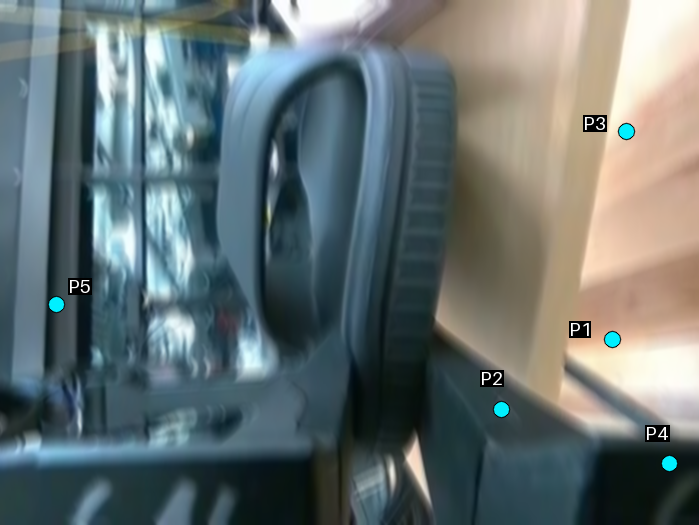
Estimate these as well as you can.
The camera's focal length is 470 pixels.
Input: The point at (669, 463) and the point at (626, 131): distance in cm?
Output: Roughly 30.2 cm.
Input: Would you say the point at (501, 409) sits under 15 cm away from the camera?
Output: Yes.
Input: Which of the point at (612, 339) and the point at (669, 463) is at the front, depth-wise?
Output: The point at (669, 463).
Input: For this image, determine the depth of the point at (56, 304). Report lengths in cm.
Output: Roughly 333.4 cm.
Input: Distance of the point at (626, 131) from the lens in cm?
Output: Roughly 28.4 cm.
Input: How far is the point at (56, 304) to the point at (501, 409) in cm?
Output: Roughly 391.5 cm.
